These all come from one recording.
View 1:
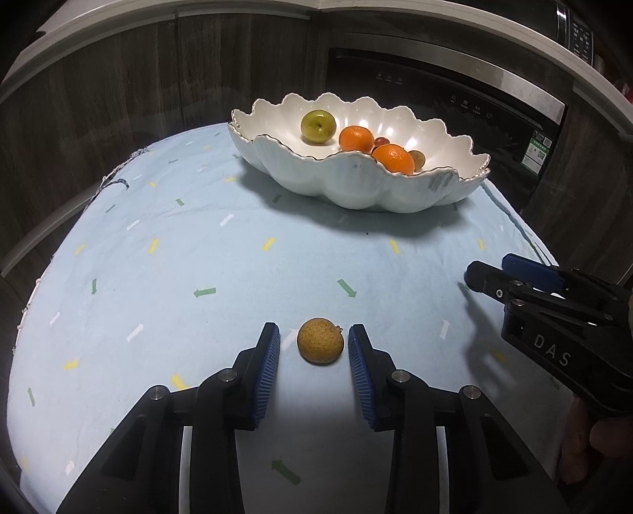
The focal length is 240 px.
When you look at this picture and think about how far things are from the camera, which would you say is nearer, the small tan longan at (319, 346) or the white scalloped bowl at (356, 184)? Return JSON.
{"estimate": "small tan longan"}
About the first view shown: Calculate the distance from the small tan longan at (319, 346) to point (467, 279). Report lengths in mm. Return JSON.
{"estimate_mm": 129}
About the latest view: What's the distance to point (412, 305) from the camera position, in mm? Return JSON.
{"estimate_mm": 148}
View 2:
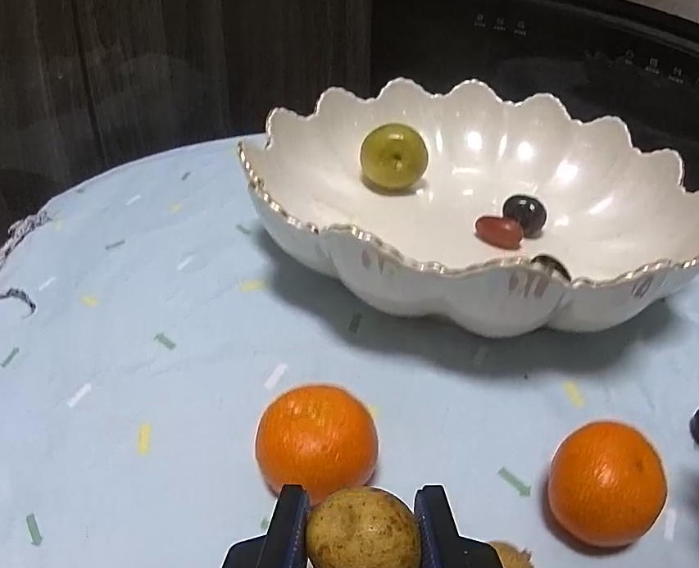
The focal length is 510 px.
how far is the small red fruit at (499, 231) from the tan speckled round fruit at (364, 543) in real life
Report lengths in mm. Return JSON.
{"estimate_mm": 237}
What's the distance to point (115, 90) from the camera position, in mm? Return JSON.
{"estimate_mm": 484}
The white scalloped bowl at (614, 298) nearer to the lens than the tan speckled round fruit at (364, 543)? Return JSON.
{"estimate": false}
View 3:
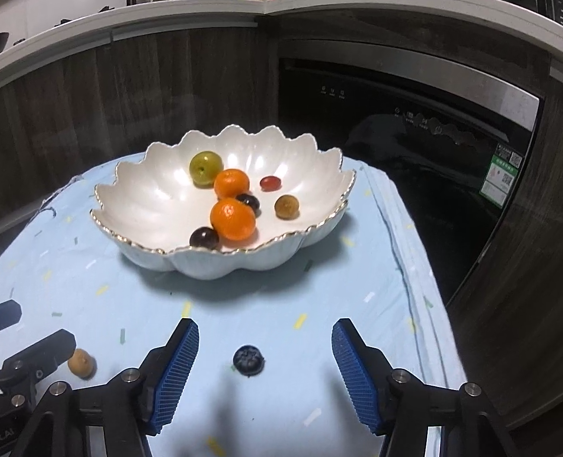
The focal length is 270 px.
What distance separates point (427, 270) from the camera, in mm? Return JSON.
{"estimate_mm": 246}
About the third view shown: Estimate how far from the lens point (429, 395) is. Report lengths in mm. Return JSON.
{"estimate_mm": 56}
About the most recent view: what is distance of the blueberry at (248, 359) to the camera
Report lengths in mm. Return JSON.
{"estimate_mm": 163}
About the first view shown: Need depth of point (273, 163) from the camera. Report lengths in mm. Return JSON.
{"estimate_mm": 164}
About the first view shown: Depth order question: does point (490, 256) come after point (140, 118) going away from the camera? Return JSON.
{"estimate": false}
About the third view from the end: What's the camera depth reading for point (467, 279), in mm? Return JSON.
{"estimate_mm": 160}
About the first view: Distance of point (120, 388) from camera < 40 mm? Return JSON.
{"estimate": false}
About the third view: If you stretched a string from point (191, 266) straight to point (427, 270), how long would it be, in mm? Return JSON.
{"estimate_mm": 226}
